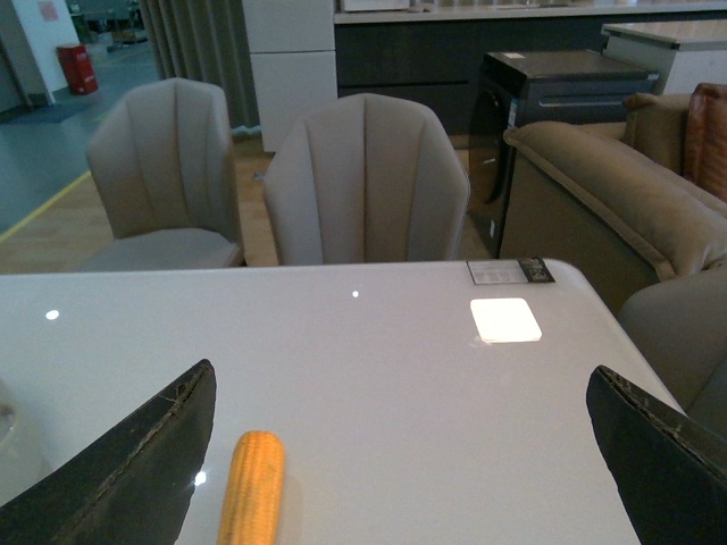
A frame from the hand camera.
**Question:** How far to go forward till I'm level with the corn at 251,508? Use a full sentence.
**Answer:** Along the gripper's pointing direction, the corn at 251,508 lies ahead of the fingertips by 150 mm.

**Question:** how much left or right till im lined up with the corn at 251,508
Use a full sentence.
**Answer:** The left/right displacement of the corn at 251,508 relative to the tool tip is 101 mm to the left.

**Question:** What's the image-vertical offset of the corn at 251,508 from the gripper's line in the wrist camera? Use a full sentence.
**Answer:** The up/down offset of the corn at 251,508 from the tool axis, in the gripper's own frame, is 281 mm down.

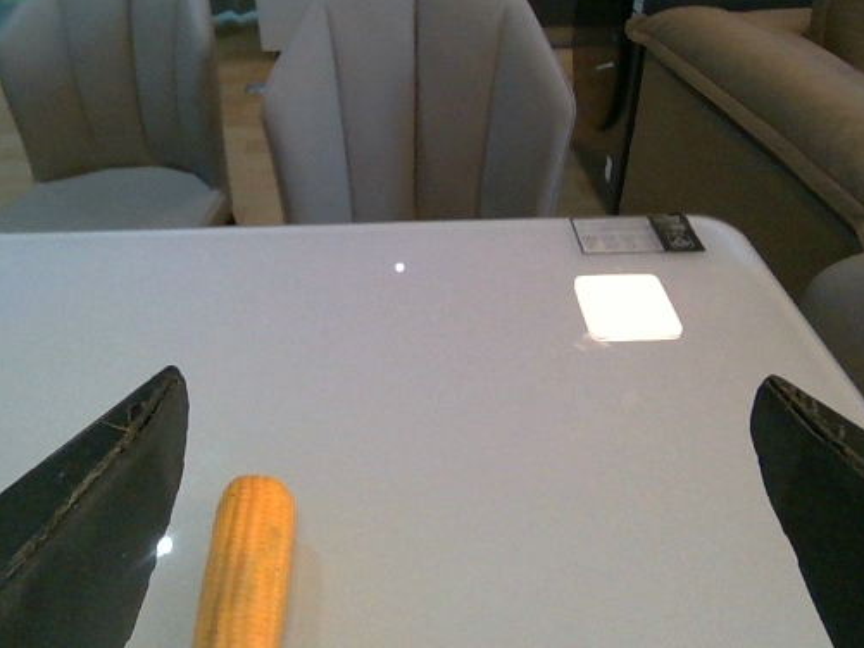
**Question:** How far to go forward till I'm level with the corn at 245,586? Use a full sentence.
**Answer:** Along the gripper's pointing direction, the corn at 245,586 lies ahead of the fingertips by 153 mm.

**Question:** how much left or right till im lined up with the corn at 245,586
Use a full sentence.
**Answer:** The left/right displacement of the corn at 245,586 relative to the tool tip is 100 mm to the left.

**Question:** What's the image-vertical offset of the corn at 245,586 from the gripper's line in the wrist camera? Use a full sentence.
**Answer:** The up/down offset of the corn at 245,586 from the tool axis, in the gripper's own frame, is 280 mm down.

